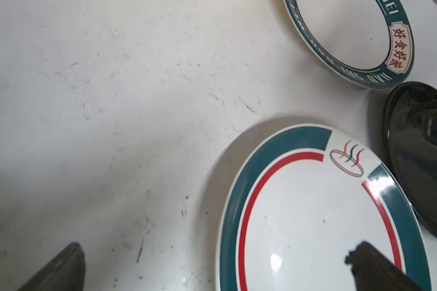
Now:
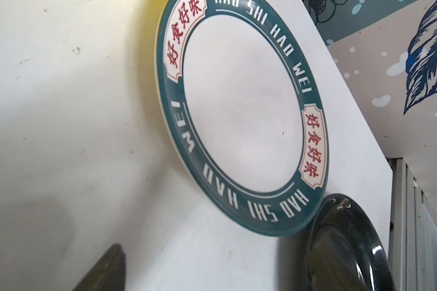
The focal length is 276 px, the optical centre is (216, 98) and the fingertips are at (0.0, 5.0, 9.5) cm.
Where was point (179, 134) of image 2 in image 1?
[296, 20]
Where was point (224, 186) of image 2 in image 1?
[324, 54]
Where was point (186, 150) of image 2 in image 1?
[300, 28]
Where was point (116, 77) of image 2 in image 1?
out of view
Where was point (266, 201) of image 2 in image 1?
[355, 71]
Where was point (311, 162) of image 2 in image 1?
[397, 59]
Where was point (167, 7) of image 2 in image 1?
out of view
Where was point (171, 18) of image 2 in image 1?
out of view
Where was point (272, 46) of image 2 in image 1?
out of view
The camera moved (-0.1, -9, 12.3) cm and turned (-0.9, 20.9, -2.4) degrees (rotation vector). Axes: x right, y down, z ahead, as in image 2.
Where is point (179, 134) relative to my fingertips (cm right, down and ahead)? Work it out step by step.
Match in image 1: (296, 20)
Lens distortion: small, but non-square pixels can throw off triangulation
Depth ≈ 14.2 cm
Right of the camera ≈ -1.9 cm
Down from the camera ≈ 1.7 cm
From the fingertips = (right, down, depth) − fingertips = (-1.9, 1.7, 14.2) − (0.0, 5.0, 9.5) = (-1.9, -3.3, 4.7) cm
Would closing now pinch that exact spot? no
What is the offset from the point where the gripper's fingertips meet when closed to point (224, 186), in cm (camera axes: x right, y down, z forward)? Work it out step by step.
Match in image 1: (324, 54)
Lens distortion: small, but non-square pixels can throw off triangulation
Depth ≈ 16.1 cm
Right of the camera ≈ 0.4 cm
Down from the camera ≈ 4.8 cm
From the fingertips = (right, down, depth) − fingertips = (0.4, 4.8, 16.1) − (0.0, 5.0, 9.5) = (0.4, -0.2, 6.6) cm
Would closing now pinch that exact spot? no
